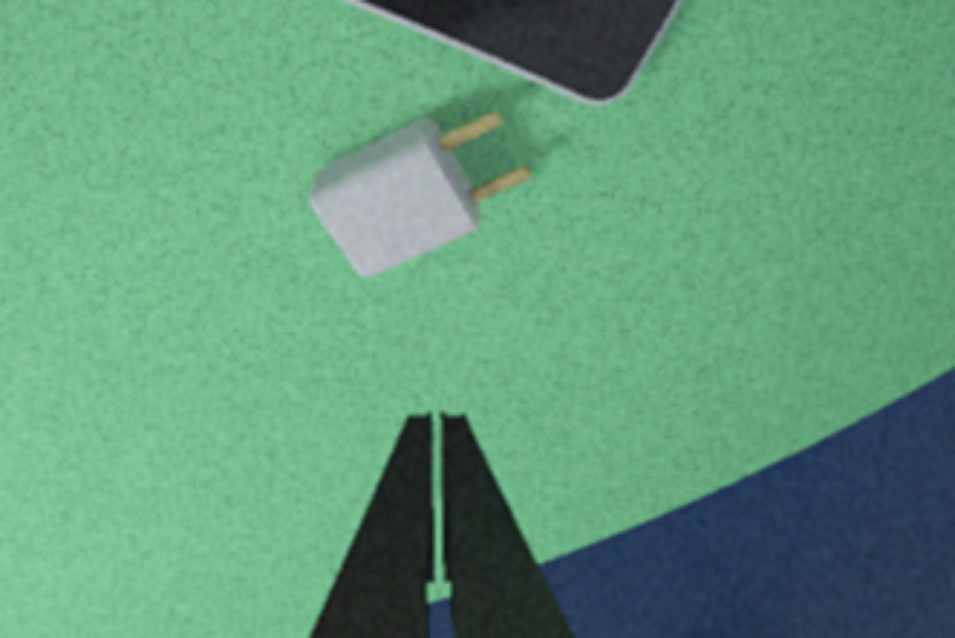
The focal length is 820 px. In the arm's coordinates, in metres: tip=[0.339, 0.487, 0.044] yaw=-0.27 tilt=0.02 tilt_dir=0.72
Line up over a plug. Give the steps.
Plug: at (405, 194)
Going straight down, the gripper lands at: (428, 182)
Offset right in the picture ≈ -0.006 m
Offset up in the picture ≈ -0.004 m
Picture right, in the arm's axes = (cos(yaw), sin(yaw)) = (cos(-0.27), sin(-0.27)) = (0.964, -0.267)
Picture up, in the arm's axes = (-sin(yaw), cos(yaw)) = (0.267, 0.964)
Move = offset right * picture right + offset up * picture up = -0.006 * (0.964, -0.267) + (-0.004) * (0.267, 0.964) = (-0.007, -0.002) m
New position = tip + move = (0.339, 0.487) + (-0.007, -0.002) = (0.332, 0.485) m
Distance to move = sqrt((-0.007)^2 + (-0.002)^2) = 0.007 m
Already lined up (within 0.02 m)? 0.007 < 0.02, so yes
